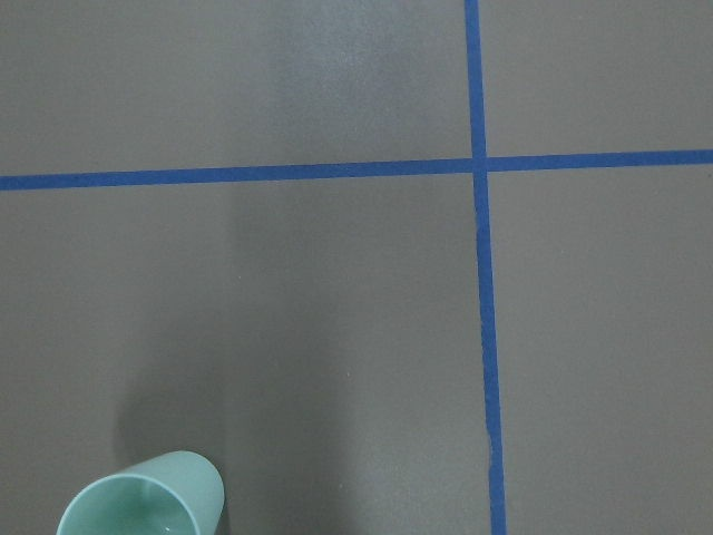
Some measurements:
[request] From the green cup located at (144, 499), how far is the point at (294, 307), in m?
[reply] It comes to 0.162 meters.
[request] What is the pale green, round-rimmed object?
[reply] a cup
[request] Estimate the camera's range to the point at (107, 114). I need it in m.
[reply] Roughly 0.368 meters from the viewpoint.
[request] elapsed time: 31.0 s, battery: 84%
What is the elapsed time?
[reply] 31.0 s
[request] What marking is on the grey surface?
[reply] crossing blue lines
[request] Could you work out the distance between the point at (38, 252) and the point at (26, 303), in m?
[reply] ~0.037 meters
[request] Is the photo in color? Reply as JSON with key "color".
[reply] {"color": true}
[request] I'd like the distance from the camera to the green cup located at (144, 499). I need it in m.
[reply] Its depth is about 0.343 meters.
